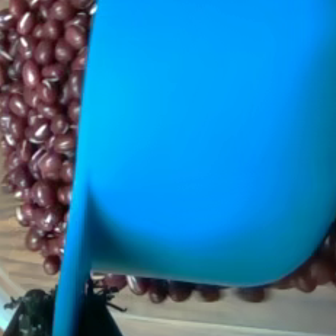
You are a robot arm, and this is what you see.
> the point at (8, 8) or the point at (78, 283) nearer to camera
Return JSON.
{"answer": "point at (78, 283)"}
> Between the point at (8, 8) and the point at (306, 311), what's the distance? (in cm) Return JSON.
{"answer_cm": 14}
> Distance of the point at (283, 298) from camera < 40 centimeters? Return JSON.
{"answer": true}
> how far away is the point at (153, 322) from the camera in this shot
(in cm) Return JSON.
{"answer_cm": 20}
